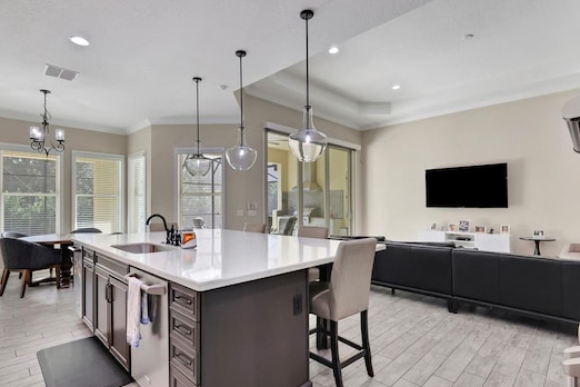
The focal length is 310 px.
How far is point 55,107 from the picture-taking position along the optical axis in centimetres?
512

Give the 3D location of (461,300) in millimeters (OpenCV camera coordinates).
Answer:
(1922, 1211, 3573)

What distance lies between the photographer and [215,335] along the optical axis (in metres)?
1.54

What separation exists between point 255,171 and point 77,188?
3.63 metres

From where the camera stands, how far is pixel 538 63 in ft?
16.9

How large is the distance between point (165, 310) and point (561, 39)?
5.71 metres

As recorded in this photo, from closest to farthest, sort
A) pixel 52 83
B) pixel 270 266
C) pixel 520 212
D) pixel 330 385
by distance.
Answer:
pixel 270 266 → pixel 330 385 → pixel 52 83 → pixel 520 212

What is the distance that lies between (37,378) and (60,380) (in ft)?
0.68

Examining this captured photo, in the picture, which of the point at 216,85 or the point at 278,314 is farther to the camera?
the point at 216,85

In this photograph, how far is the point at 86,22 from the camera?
2.66 meters

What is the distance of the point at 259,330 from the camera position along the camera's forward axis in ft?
5.71

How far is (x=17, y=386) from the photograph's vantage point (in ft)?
6.88

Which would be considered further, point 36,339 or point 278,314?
point 36,339

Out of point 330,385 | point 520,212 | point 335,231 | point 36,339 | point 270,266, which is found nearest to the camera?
point 270,266

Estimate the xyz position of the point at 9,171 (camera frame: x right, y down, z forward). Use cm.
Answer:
(-493, -38, 532)

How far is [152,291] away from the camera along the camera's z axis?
1.72 meters

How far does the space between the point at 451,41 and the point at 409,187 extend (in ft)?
10.7

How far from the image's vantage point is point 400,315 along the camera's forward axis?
140 inches

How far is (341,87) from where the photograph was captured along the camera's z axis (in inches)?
235

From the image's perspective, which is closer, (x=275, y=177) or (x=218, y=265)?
(x=218, y=265)

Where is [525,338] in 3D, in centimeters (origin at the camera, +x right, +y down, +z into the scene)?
(218, 135, 297)

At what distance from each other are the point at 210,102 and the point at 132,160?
2.63 m

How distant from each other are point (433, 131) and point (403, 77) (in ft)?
5.45
